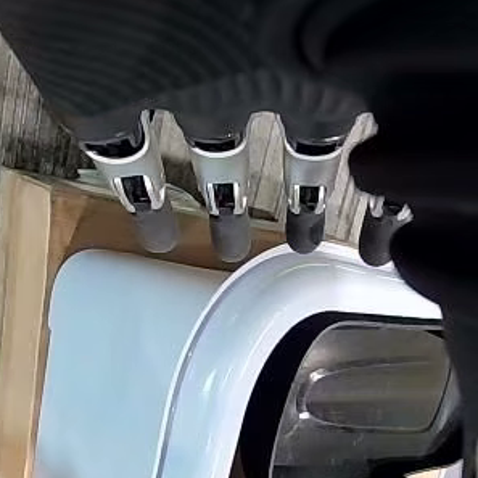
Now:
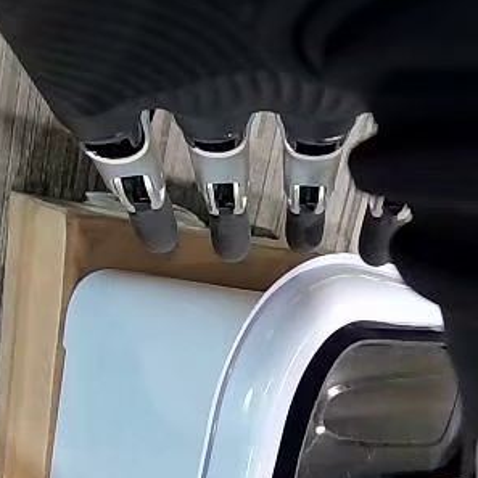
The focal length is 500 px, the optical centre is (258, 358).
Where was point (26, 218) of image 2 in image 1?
[14, 194]
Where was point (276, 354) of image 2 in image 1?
[236, 339]
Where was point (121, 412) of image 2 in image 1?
[101, 392]
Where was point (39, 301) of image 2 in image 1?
[26, 279]
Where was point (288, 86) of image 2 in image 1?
on the gripper
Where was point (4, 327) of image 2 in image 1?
out of view
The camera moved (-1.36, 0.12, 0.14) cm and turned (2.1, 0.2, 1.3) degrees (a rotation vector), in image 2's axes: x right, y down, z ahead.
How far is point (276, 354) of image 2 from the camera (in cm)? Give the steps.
In image 1: (236, 339)
Lens distortion: small
With the camera's turn undone = (236, 339) rotated by (-2.1, -0.2, -1.3) degrees = (234, 358)
Disparity in x = 234 − 276 = -42 px
Pixels from centre = 234 − 258 = -24 px
Depth = (focal length × move right − pixels from centre × move ahead) ÷ disparity = (500 × (-1.36) − (-24) × 0.14) ÷ (-42) = (-680 − (-3.36)) ÷ (-42) = -676.64 ÷ (-42) = 16.1 cm
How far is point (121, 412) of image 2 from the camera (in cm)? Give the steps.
In image 1: (101, 392)
Lens distortion: small
With the camera's turn undone = (101, 392) rotated by (-2.1, -0.2, -1.3) degrees = (100, 414)
Disparity in x = 100 − 121 = -21 px
Pixels from centre = 100 − 258 = -158 px
Depth = (focal length × move right − pixels from centre × move ahead) ÷ disparity = (500 × (-1.36) − (-158) × 0.14) ÷ (-21) = (-680 − (-22.12)) ÷ (-21) = -657.88 ÷ (-21) = 31.3 cm
